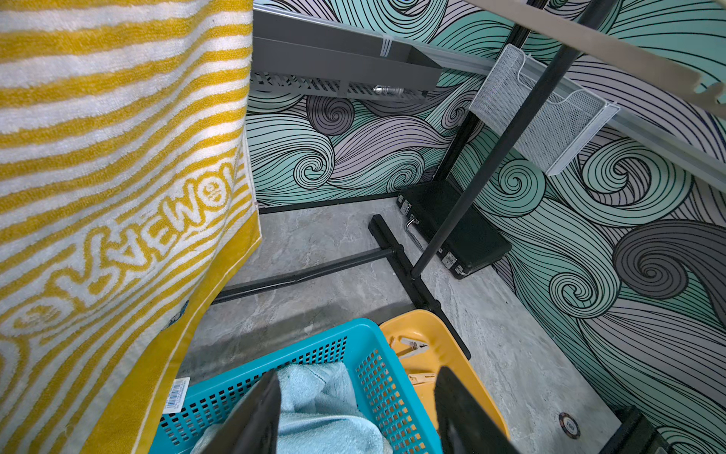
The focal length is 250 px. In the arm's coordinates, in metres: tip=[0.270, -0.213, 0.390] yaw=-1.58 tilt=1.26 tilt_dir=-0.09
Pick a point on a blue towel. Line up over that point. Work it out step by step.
Blue towel: at (323, 424)
Spot straight below the gripper: below the image
Offset right in the image ≈ 0.028 m
Offset up in the image ≈ 0.035 m
Image right, in the arm's axes = (cos(yaw), sin(yaw)) = (cos(-1.58), sin(-1.58)) = (-0.009, -1.000)
Image up, in the arm's axes = (-sin(yaw), cos(yaw)) = (1.000, -0.009)
Move = offset right × image right + offset up × image up = 0.028 × (-0.009, -1.000) + 0.035 × (1.000, -0.009) = (0.035, -0.028) m
Target = tip + move = (0.270, -0.213) + (0.035, -0.028) = (0.305, -0.241) m
Distance to move = √(0.035² + (-0.028)²) = 0.045 m
Lined up before the move (within 0.02 m)? 0.045 ≥ 0.02, so no
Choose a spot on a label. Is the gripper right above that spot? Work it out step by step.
Label: at (175, 401)
Spot straight below the gripper: below the image
Offset right in the image ≈ -0.147 m
Offset up in the image ≈ 0.047 m
Image right, in the arm's axes = (cos(yaw), sin(yaw)) = (cos(-1.58), sin(-1.58)) = (-0.009, -1.000)
Image up, in the arm's axes = (-sin(yaw), cos(yaw)) = (1.000, -0.009)
Move = offset right × image right + offset up × image up = -0.147 × (-0.009, -1.000) + 0.047 × (1.000, -0.009) = (0.048, 0.147) m
Target = tip + move = (0.270, -0.213) + (0.048, 0.147) = (0.318, -0.066) m
Distance to move = √(0.048² + 0.147²) = 0.155 m
Lined up (within 0.02 m)? 0.155 ≥ 0.02, so no
